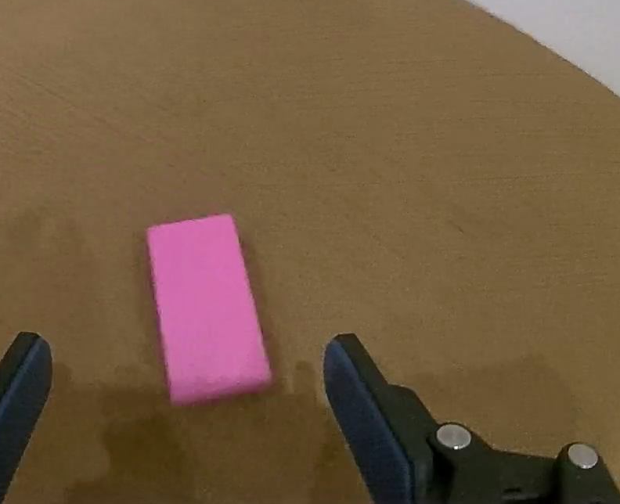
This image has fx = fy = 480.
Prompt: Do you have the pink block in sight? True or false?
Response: True.

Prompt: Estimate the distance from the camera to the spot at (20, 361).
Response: 3.4 in.

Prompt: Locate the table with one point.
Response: (351, 106)

